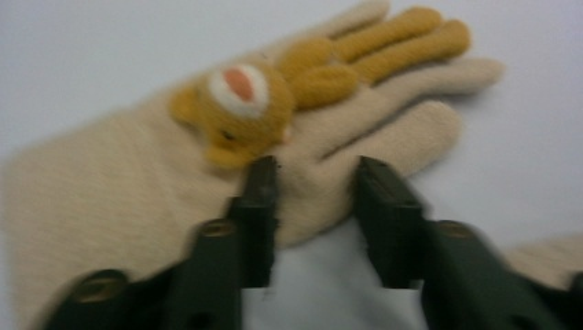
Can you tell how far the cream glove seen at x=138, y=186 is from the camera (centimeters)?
11.2 centimeters.
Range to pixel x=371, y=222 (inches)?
3.3 inches.
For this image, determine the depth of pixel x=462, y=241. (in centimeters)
6.5 centimeters.
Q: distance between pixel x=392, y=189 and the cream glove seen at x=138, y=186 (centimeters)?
9.1 centimeters.
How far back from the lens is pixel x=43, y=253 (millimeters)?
95 millimeters.
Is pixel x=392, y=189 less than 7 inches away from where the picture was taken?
Yes.
